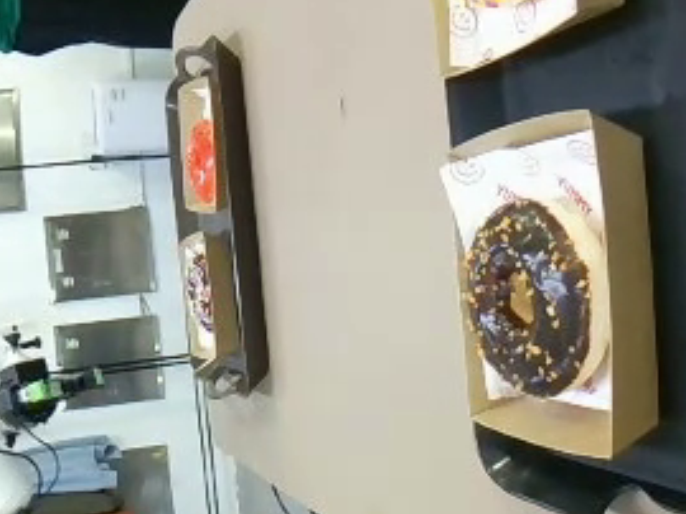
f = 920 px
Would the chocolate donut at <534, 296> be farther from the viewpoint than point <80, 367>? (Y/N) N
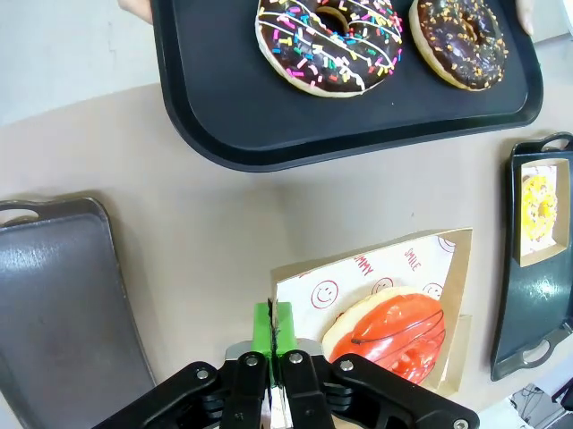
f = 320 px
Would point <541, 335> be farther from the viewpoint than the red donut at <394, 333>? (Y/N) Y
